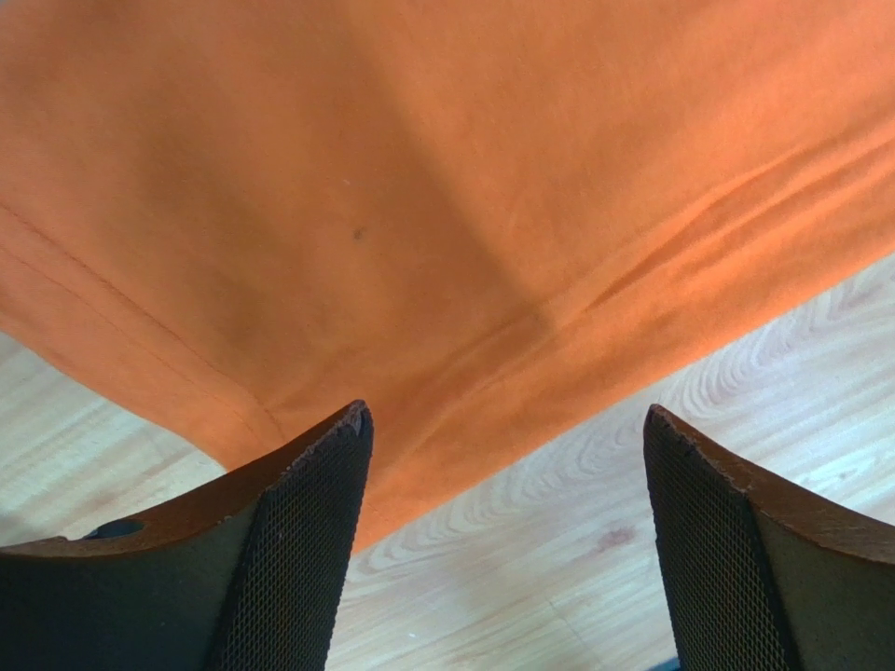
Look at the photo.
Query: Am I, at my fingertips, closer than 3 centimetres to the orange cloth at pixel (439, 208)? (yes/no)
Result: No
